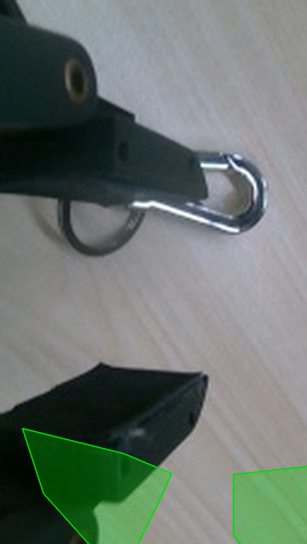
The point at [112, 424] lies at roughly 8.0 cm from the camera.
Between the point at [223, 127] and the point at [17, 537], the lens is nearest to the point at [17, 537].
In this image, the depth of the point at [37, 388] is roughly 15.9 cm.
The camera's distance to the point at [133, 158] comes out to 7.8 cm.
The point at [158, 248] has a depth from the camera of 15.9 cm.
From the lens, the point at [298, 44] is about 15.6 cm away.
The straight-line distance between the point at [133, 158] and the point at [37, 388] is 10.0 cm.
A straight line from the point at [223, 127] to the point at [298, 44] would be 3.6 cm long.
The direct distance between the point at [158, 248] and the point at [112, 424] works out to 8.5 cm.
